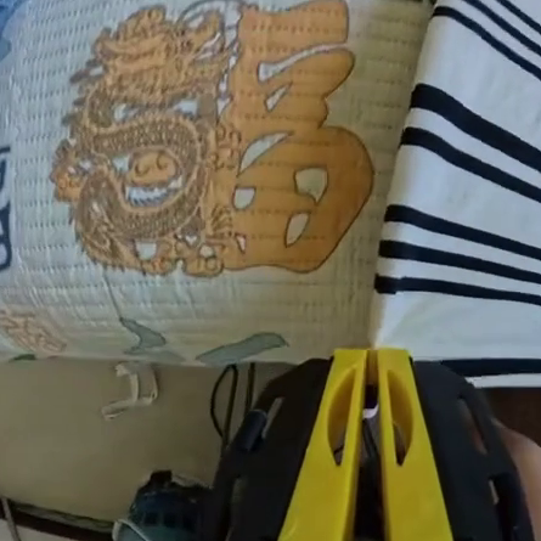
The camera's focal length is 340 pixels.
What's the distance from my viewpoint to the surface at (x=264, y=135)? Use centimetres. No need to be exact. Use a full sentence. Looking through the camera, the surface at (x=264, y=135) is about 17 centimetres away.
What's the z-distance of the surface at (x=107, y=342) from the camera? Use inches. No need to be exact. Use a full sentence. The surface at (x=107, y=342) appears at a camera distance of 9 inches.
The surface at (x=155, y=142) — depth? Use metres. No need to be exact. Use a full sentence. The estimated depth of the surface at (x=155, y=142) from the camera is 0.17 metres.
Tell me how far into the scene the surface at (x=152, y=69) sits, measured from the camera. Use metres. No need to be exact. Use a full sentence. The surface at (x=152, y=69) is at a depth of 0.17 metres.
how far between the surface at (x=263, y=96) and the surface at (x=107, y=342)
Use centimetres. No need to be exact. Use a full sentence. Measured point to point, the surface at (x=263, y=96) and the surface at (x=107, y=342) are 17 centimetres apart.
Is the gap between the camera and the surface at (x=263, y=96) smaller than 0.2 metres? yep
